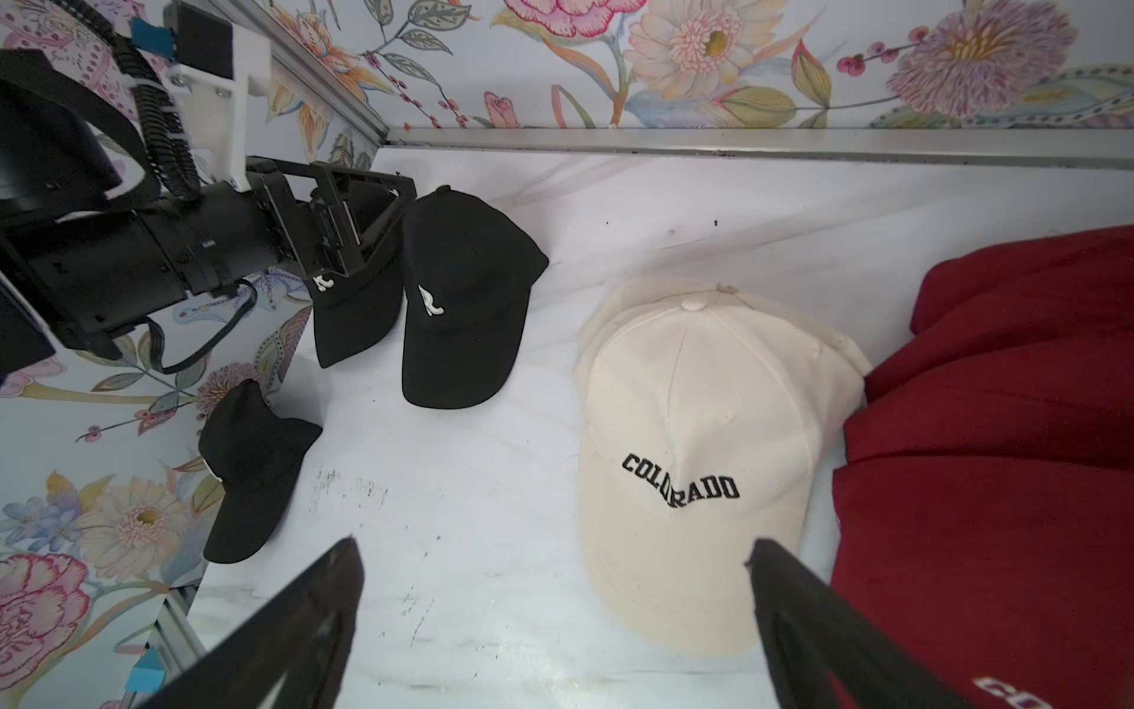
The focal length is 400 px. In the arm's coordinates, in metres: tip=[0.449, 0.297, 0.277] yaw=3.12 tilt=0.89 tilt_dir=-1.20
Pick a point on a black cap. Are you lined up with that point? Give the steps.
Black cap: pixel (474, 264)
Where the gripper would land if lowered vertically: (682, 519)
Offset right in the picture: about -0.168 m
Offset up in the picture: about 0.205 m
Picture right, in the arm's axes = (cos(yaw), sin(yaw)) = (cos(3.12), sin(3.12)) = (-1.000, 0.022)
Picture up, in the arm's axes = (-sin(yaw), cos(yaw)) = (-0.022, -1.000)
Move = offset right * picture right + offset up * picture up = -0.168 * (-1.000, 0.022) + 0.205 * (-0.022, -1.000) = (0.163, -0.209) m
Goal = tip + move = (0.449, 0.297) + (0.163, -0.209) = (0.612, 0.088) m
Length of the move = sqrt(0.163^2 + (-0.209)^2) = 0.265 m
Lined up (within 0.02 m)? 0.265 >= 0.02, so no
